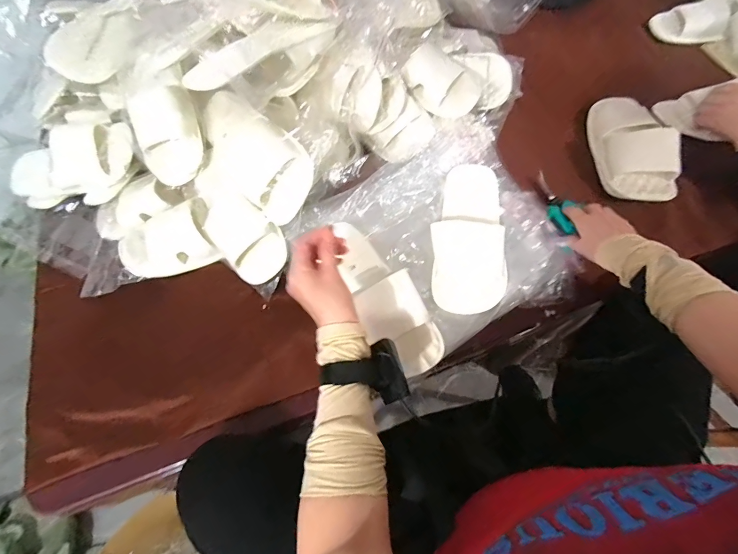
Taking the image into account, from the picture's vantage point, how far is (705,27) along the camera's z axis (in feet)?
2.640

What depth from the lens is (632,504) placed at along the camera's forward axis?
0.246 metres

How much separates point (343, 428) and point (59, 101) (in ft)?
2.518

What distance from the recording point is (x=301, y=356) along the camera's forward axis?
535 millimetres

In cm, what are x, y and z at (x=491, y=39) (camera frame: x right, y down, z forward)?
(28.1, -54.2, 81.5)

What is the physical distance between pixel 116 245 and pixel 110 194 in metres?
0.113

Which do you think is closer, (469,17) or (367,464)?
(367,464)

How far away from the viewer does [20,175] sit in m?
0.669

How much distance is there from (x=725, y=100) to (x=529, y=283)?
19.36 inches

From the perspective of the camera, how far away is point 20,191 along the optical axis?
662 mm

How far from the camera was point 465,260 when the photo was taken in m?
0.557

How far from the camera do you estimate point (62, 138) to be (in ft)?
2.076

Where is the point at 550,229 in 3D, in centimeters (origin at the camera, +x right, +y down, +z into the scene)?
(29.6, -7.7, 58.3)

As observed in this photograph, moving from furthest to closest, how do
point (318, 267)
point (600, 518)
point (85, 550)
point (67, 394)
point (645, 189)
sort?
1. point (85, 550)
2. point (645, 189)
3. point (67, 394)
4. point (318, 267)
5. point (600, 518)

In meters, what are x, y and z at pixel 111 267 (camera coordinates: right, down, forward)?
(-0.423, -0.015, 0.586)

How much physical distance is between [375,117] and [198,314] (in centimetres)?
43.9

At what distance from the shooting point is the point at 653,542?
21.5 cm

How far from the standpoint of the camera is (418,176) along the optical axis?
24.32 inches

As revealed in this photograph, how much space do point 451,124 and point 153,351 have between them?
0.621 metres

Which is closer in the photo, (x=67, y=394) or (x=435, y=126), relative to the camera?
(x=67, y=394)

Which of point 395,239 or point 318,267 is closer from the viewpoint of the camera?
point 318,267

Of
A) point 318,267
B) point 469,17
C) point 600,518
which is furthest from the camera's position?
point 469,17

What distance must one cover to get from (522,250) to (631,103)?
0.423m
